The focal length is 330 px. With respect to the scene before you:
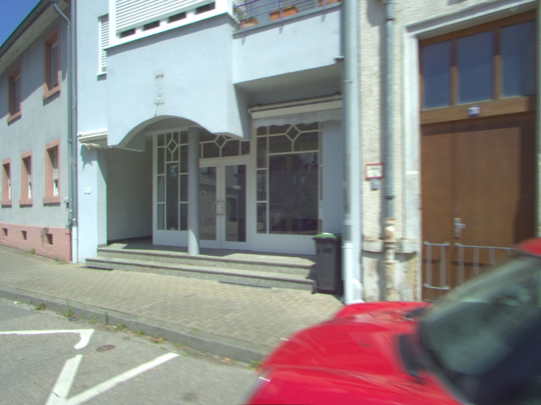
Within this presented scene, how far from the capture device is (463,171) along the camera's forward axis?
4291 mm

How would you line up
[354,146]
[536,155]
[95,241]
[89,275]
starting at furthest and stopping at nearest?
1. [95,241]
2. [89,275]
3. [354,146]
4. [536,155]

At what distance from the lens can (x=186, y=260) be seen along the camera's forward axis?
696 centimetres

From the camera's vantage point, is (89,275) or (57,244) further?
(57,244)

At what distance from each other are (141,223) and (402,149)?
8.18 meters

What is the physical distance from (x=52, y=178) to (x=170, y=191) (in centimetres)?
430

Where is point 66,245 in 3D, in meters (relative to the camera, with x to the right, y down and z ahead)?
(-5.25, 1.06, 8.59)

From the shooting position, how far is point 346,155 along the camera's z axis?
4.76m

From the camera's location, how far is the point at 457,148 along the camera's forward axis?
14.2 feet

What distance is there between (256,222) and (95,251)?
13.6ft

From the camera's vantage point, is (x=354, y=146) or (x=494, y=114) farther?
(x=354, y=146)

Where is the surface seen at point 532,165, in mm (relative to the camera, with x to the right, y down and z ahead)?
(3113, -424, 3907)

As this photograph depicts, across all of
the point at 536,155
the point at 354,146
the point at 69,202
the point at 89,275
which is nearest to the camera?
the point at 536,155

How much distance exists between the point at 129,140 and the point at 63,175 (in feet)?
11.9

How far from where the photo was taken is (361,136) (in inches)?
187

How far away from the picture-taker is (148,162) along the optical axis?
34.4ft

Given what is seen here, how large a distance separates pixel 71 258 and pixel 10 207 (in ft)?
21.4

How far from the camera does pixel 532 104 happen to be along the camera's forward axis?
3.85 metres

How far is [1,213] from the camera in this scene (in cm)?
1381

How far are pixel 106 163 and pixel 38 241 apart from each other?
4166mm

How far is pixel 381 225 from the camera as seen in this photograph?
4622 millimetres

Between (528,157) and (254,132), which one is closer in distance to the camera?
(528,157)

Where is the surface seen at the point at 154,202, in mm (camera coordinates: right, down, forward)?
(-3064, 4, 8840)
